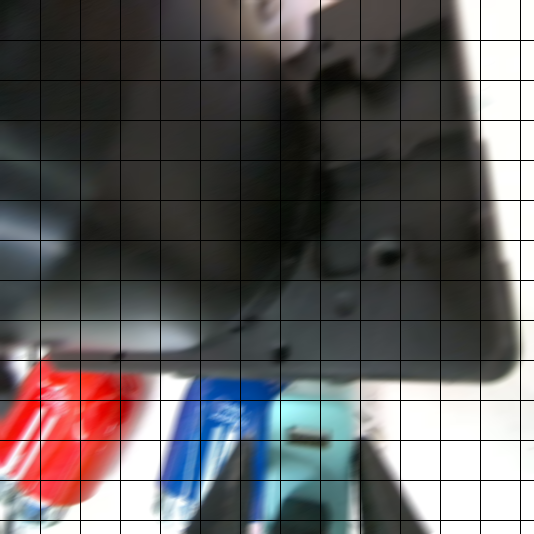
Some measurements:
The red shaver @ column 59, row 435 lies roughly 4.6 inches from the fingertips.
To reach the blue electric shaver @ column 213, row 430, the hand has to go left.
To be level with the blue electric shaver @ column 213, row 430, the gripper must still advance 1.0 inches.
